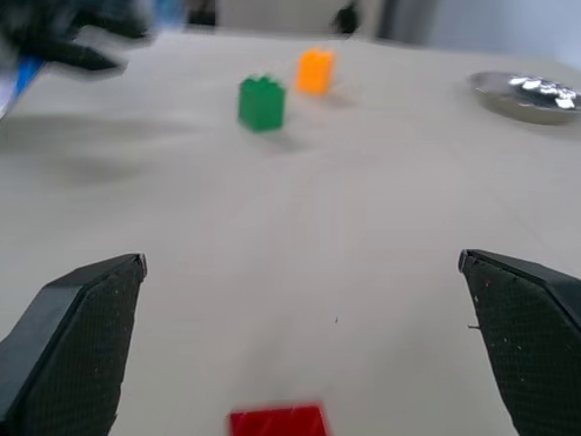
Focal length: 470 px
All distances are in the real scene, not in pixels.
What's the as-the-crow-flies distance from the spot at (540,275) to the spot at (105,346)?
The spot at (540,275) and the spot at (105,346) sit about 3.0 inches from each other.
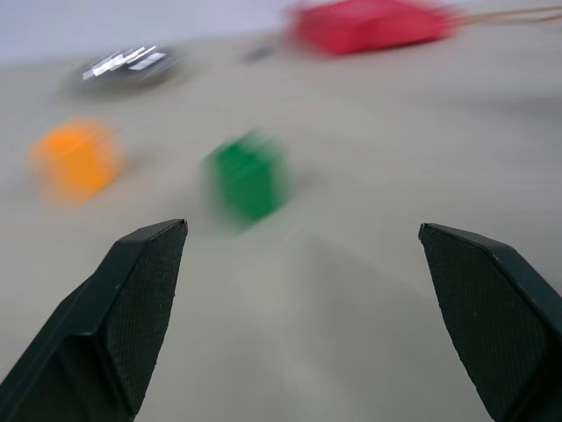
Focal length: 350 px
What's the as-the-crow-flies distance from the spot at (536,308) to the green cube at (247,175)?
The spot at (536,308) and the green cube at (247,175) sit about 5.8 inches from each other.
